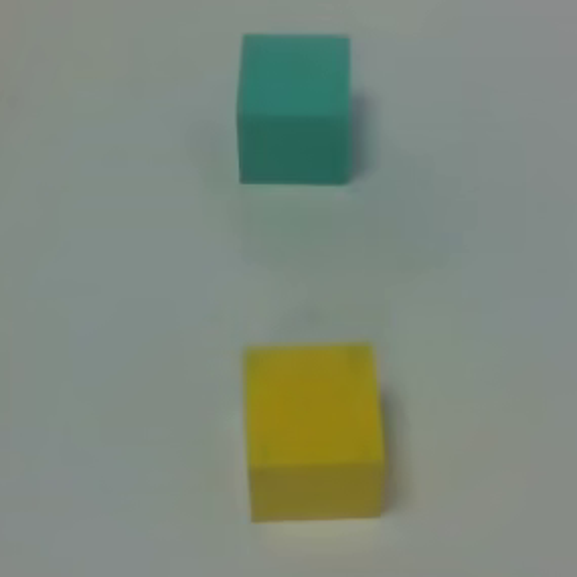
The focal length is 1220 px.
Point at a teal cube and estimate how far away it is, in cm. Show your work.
Location: (292, 106)
Edges: (295, 35), (295, 183)
Apparent size = 183 - 35 = 148 px
True size ~ 5.4 cm
Distance = focal length * true size / apparent size = 1220 * 5.4 / 148 = 44.5 cm
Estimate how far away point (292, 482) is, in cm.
35.7
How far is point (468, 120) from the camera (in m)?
0.473
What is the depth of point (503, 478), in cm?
37.7
